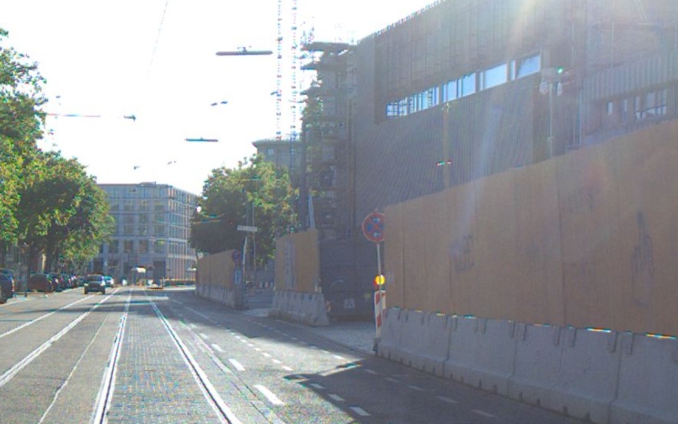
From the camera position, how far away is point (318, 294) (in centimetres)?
4398

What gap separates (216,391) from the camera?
18464 millimetres

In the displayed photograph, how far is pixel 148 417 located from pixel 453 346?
29.6ft

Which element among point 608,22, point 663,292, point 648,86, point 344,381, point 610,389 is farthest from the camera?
point 608,22

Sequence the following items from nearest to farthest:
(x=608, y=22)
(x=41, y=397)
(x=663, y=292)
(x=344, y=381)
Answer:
(x=663, y=292) < (x=41, y=397) < (x=344, y=381) < (x=608, y=22)

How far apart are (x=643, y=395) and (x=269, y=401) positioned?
492cm

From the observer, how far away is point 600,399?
607 inches

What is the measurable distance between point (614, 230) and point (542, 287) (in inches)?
109

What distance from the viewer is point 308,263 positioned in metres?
46.3

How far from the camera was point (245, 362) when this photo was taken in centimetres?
2512

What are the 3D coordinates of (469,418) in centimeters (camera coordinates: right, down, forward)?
(146, 223, 1555)

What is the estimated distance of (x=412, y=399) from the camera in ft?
59.1

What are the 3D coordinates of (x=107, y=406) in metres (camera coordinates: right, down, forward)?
(-2.83, 2.26, 16.38)

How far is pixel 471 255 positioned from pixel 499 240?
1653 millimetres

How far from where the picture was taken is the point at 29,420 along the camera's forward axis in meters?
14.0

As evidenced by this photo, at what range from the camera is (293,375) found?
71.2 feet

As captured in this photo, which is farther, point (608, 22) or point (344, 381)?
point (608, 22)

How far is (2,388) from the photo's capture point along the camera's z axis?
699 inches

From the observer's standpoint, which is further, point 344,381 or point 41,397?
point 344,381

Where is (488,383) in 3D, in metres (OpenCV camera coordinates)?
(2.17, 2.39, 20.23)

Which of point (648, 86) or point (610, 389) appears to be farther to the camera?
point (648, 86)

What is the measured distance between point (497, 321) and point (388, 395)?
8.19 ft

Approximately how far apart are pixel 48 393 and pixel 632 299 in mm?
7471
